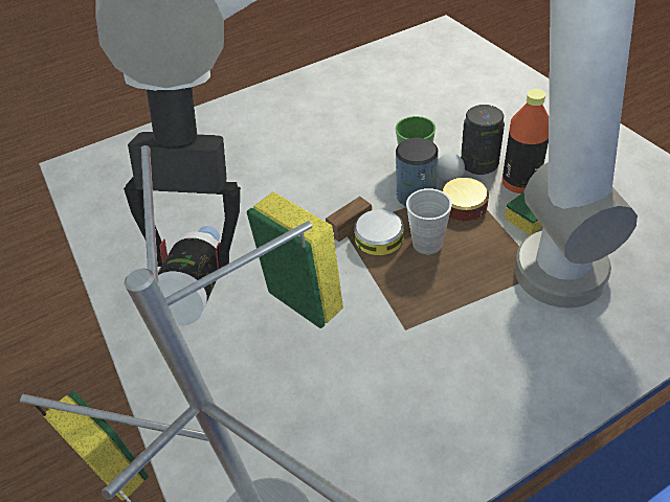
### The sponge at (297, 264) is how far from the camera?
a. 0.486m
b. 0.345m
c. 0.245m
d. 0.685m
a. 0.486m

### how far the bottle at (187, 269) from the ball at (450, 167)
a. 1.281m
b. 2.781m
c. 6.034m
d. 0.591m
d. 0.591m

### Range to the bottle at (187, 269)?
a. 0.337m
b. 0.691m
b. 0.691m

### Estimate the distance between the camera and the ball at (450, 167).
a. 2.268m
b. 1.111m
b. 1.111m

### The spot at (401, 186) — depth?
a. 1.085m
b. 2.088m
a. 1.085m

